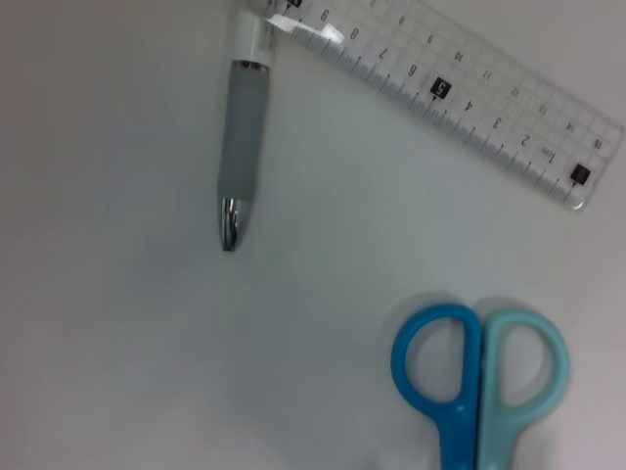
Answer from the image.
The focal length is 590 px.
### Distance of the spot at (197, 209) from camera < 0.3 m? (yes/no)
yes

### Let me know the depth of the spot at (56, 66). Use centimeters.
18

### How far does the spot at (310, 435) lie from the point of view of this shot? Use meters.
0.18

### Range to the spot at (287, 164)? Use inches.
7

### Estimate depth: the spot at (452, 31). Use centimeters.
18

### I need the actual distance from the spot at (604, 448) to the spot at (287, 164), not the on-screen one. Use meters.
0.13

